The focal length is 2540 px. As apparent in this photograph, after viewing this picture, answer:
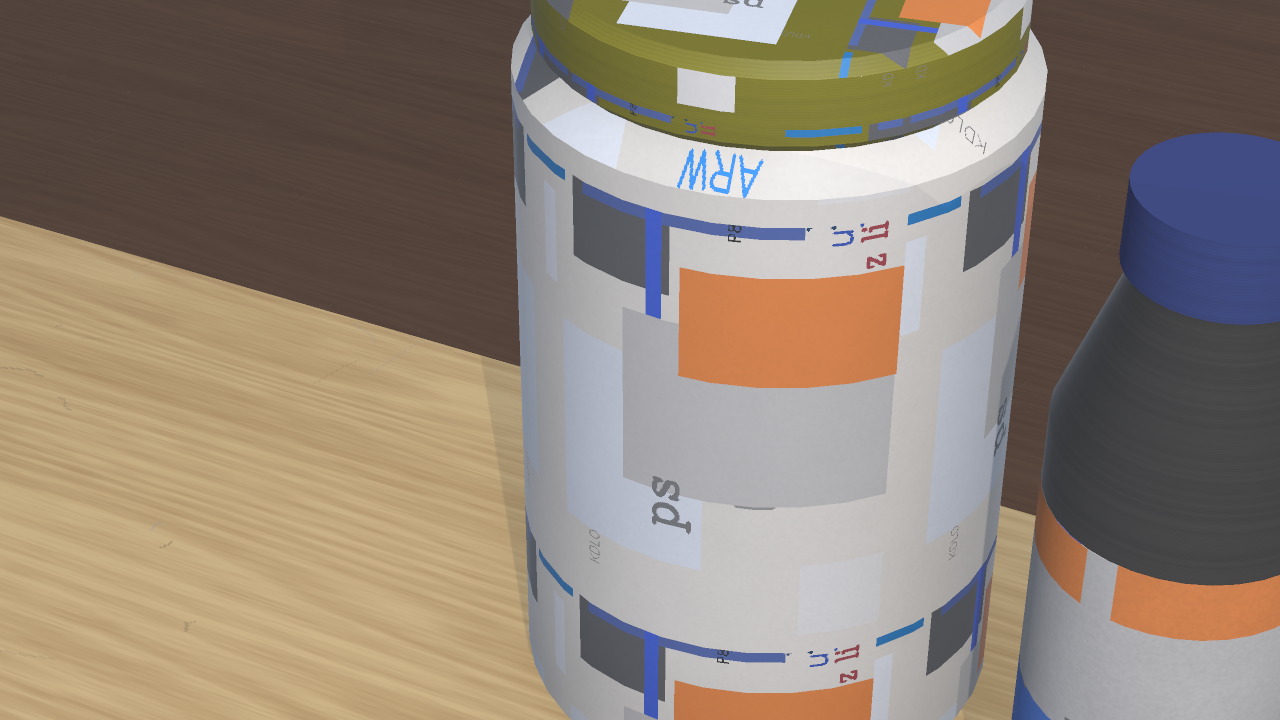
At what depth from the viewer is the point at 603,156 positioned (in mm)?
376

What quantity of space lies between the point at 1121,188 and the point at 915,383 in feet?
6.047

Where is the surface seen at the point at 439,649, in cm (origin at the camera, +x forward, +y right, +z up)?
(47.6, -3.8, -5.4)

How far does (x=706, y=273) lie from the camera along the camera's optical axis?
14.86 inches

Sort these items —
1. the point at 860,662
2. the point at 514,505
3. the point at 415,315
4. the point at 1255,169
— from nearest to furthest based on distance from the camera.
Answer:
1. the point at 1255,169
2. the point at 860,662
3. the point at 514,505
4. the point at 415,315

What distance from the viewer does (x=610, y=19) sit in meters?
0.370

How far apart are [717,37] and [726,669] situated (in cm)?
11.3

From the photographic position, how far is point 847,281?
1.238 feet

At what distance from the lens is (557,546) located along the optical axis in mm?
432

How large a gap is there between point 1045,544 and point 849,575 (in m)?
0.038

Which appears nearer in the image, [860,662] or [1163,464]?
[1163,464]

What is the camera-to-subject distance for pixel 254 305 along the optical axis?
0.568 metres

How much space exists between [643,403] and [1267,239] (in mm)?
102

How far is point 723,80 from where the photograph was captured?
362mm

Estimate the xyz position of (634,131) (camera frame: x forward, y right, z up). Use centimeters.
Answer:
(37.5, -0.1, 3.4)

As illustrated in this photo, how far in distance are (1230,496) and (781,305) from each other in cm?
7.1

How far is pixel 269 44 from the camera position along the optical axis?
239.9 cm

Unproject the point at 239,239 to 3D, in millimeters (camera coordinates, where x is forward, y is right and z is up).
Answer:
(2126, -336, 101)

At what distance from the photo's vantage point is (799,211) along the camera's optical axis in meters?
0.369

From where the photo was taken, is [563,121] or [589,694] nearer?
[563,121]

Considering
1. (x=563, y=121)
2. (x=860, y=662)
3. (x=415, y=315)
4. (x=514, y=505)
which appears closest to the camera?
(x=563, y=121)

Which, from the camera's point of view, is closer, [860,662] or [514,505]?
[860,662]

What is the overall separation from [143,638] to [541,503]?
93mm
